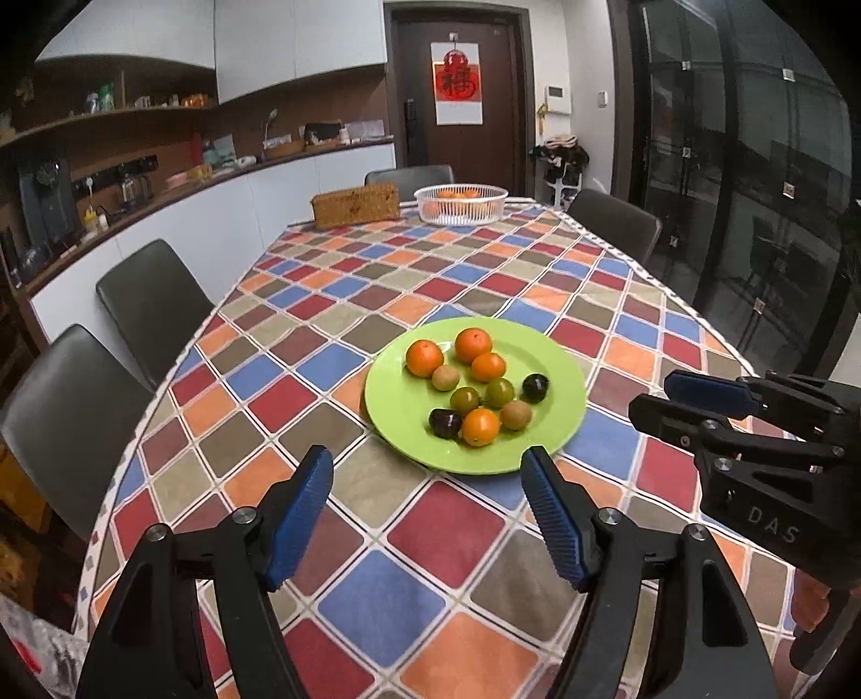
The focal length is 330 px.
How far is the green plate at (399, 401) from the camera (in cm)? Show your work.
Physical size ~ 20.8 cm
Opposite edges: (364, 396), (585, 396)
Size in pixels = 585 - 364 = 221 px
Distance from the camera = focal length * physical size / size in pixels = 330 * 20.8 / 221 = 31.1 cm
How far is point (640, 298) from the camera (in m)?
0.467
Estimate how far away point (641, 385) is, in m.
0.314
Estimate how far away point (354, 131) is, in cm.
160.0
